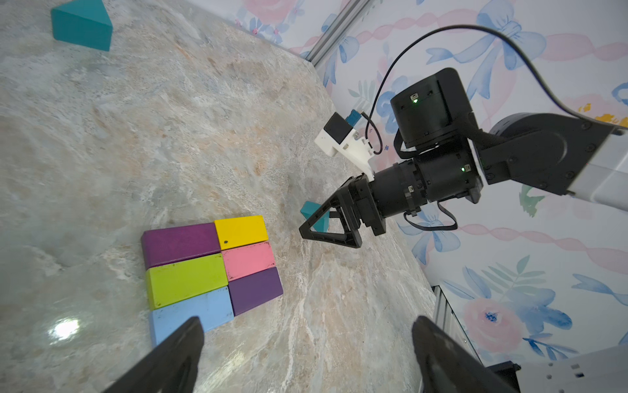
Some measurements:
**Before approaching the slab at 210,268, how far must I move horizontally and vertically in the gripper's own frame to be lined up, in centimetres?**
9.2 cm left, then 5.8 cm down

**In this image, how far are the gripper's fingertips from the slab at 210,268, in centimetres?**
roughly 14.4 cm

